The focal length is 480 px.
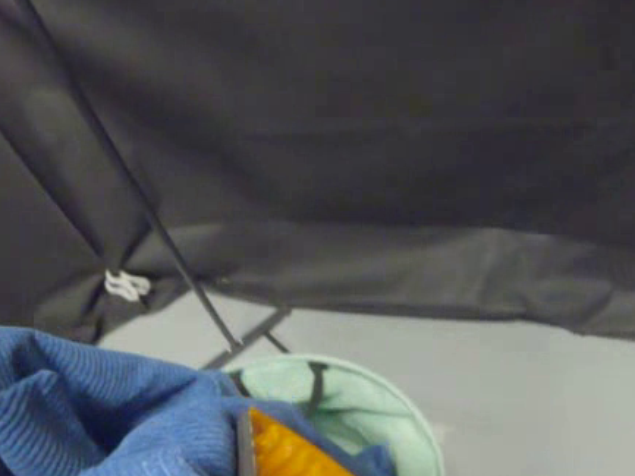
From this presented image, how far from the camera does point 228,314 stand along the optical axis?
3.498 ft

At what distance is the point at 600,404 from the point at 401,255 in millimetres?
592

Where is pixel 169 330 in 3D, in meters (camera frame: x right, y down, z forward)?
(-0.340, 0.248, 1.034)

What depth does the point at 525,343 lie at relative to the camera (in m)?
0.96

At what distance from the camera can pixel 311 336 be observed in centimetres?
107.3

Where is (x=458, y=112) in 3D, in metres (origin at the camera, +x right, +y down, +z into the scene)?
(0.212, -0.204, 0.642)

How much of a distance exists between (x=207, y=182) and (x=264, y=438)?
0.80m

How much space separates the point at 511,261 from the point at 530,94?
475 millimetres

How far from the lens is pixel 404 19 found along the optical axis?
21.24 inches

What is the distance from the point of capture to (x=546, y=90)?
0.58m

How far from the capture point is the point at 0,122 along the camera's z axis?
78.9 cm

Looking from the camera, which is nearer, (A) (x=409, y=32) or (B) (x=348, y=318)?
(A) (x=409, y=32)

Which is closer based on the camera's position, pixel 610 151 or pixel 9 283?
pixel 610 151

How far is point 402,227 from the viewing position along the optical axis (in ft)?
2.98

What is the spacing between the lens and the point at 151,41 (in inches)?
24.91

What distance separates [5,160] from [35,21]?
53.1 cm

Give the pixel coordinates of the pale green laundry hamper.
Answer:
(374, 412)

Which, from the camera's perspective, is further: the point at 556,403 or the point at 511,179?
the point at 556,403
